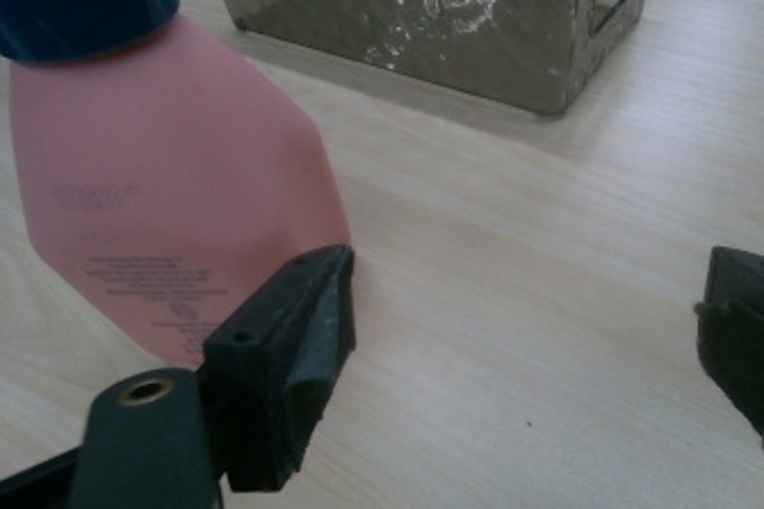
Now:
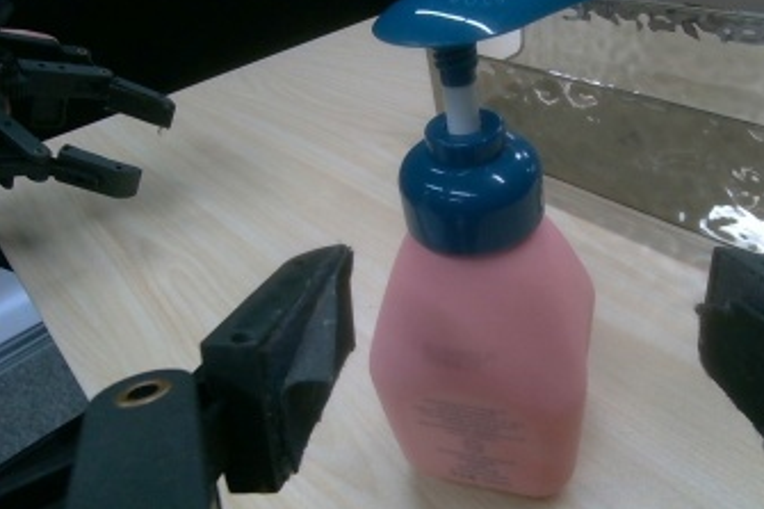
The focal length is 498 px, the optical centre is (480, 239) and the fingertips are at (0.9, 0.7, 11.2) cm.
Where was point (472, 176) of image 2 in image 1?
out of view
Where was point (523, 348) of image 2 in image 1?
[175, 176]
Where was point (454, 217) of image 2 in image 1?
[29, 11]
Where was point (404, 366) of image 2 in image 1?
[48, 221]
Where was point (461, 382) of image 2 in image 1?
[114, 227]
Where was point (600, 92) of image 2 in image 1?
out of view
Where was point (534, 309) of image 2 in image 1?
[181, 129]
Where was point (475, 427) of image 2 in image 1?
[168, 286]
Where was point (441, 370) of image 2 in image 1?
[84, 217]
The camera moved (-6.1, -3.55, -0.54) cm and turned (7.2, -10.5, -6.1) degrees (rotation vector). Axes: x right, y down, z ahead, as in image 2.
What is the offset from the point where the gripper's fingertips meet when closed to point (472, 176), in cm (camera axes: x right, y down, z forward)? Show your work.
Match in image 1: out of view, so can't triangulate
Depth ≈ 12.1 cm
Right of the camera = (x - centre x) * depth / focal length = (472 - 480) * 12.1 / 498 = -0.2 cm
Down from the camera = (y - centre y) * depth / focal length = (176 - 239) * 12.1 / 498 = -1.5 cm
Offset = (right, down, depth) - fingertips = (-0.2, -1.5, 12.1) - (0.9, 0.7, 11.2) = (-1.1, -2.2, 0.9) cm
If I closed now, would that point be between the fingertips? no
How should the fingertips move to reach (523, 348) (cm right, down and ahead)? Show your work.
Match in image 1: (175, 176)
Lens distortion: small
Without the rotation = (175, 176) rotated by (-7.2, 10.5, 6.1) degrees = (296, 217)
Parallax in x = 296 - 523 = -227 px
Pixels from centre = 296 - 480 = -184 px
Depth = (focal length * move right - pixels from centre * move ahead) / parallax = (498 * (-6.1) - (-184) * (-0.54)) / (-227) = (-3037.8 - 99.36) / (-227) = -3137.16 / (-227) = 13.8 cm
Right of the camera = (x - centre x) * depth / focal length = (523 - 480) * 13.8 / 498 = 1.2 cm
Down from the camera = (y - centre y) * depth / focal length = (348 - 239) * 13.8 / 498 = 3.0 cm
Offset = (right, down, depth) - fingertips = (1.2, 3.0, 13.8) - (0.9, 0.7, 11.2) = (0.3, 2.3, 2.6) cm
If I closed now, would that point be between the fingertips? no
